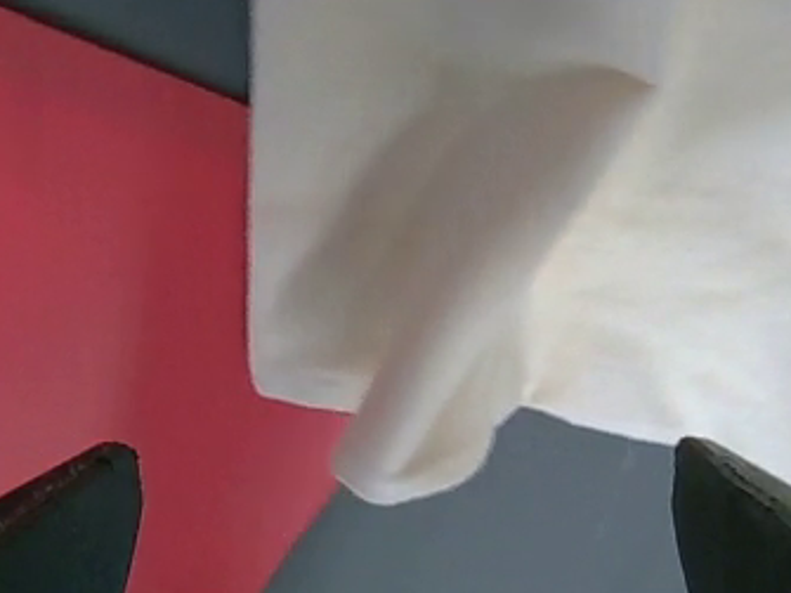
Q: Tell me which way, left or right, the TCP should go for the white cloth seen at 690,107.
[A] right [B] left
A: [A]
